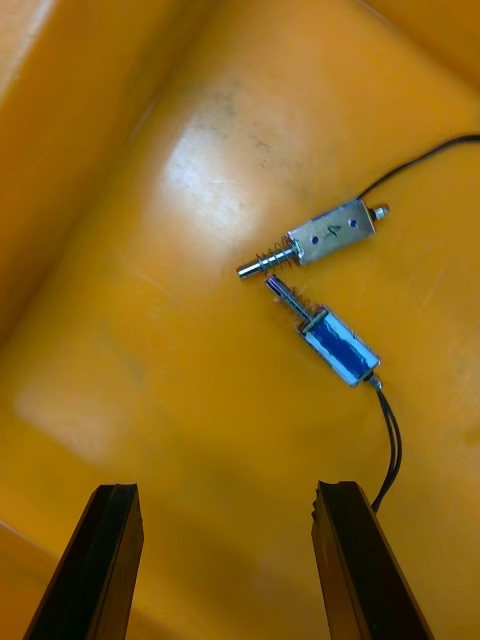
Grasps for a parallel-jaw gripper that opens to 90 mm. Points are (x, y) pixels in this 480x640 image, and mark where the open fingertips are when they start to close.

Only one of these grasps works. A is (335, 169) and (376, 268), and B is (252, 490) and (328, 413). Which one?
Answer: A

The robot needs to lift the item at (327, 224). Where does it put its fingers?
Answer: [[252, 345], [412, 208]]

